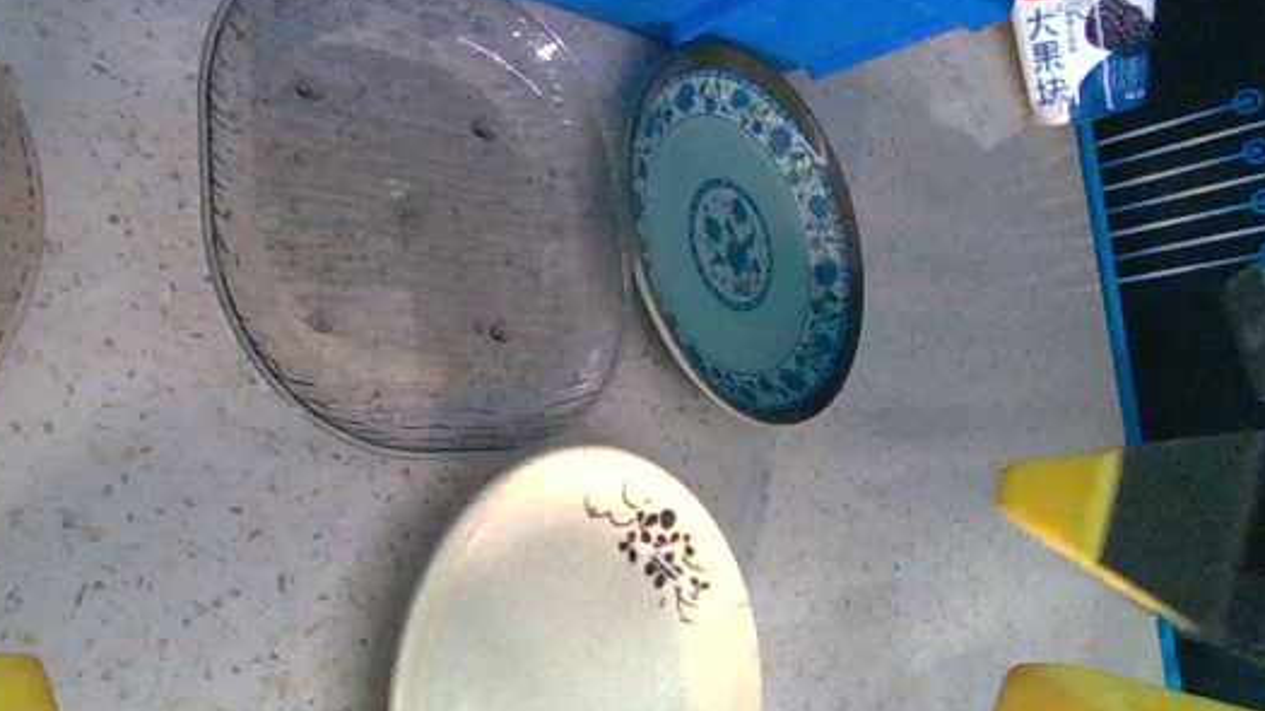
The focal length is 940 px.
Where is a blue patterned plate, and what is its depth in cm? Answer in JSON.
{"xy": [750, 273], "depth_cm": 37.9}
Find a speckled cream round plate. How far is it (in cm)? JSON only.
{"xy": [579, 700], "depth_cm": 29.3}
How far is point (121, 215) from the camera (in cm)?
22.3
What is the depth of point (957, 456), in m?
0.483
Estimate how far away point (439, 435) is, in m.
0.272
